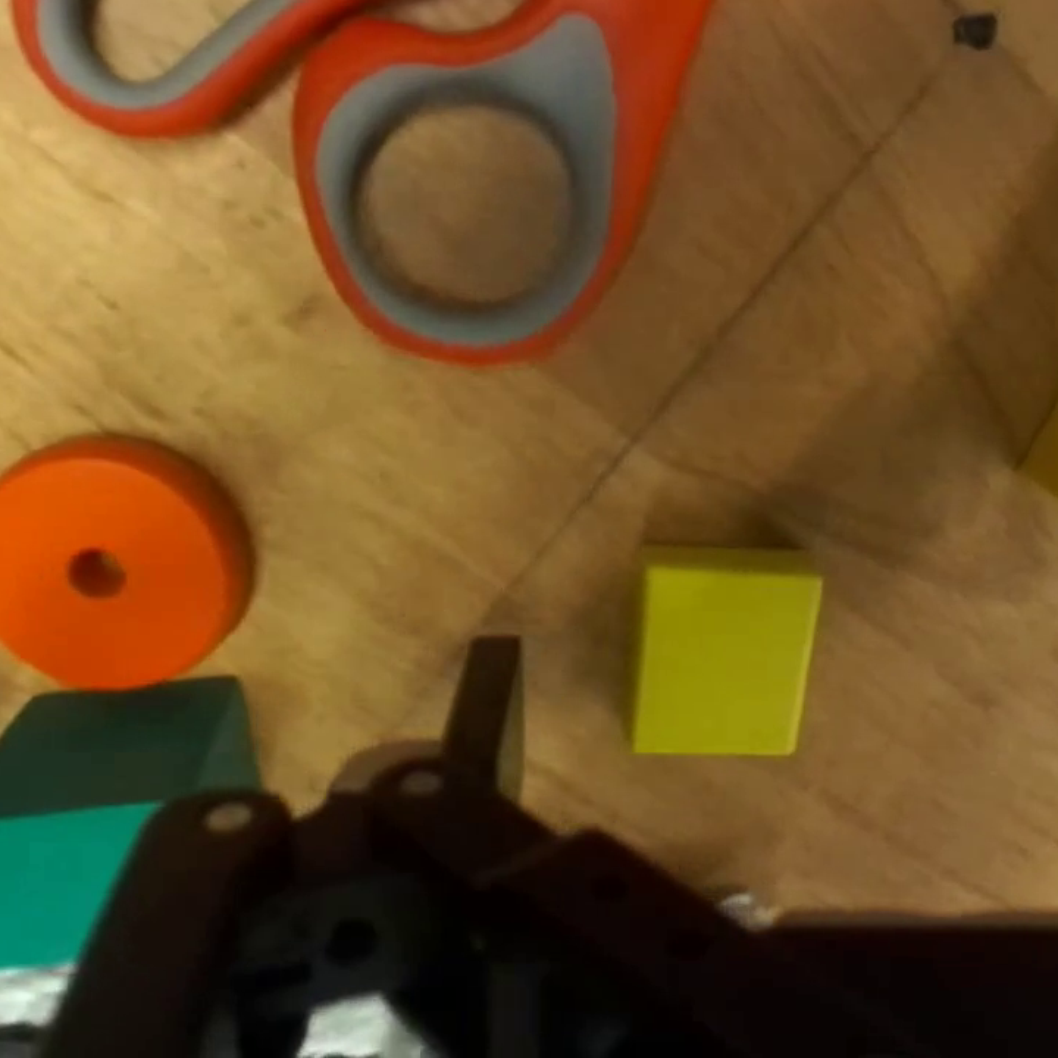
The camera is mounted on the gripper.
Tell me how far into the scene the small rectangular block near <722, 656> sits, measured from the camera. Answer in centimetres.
16.9 centimetres
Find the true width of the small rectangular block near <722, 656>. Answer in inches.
1.1 inches
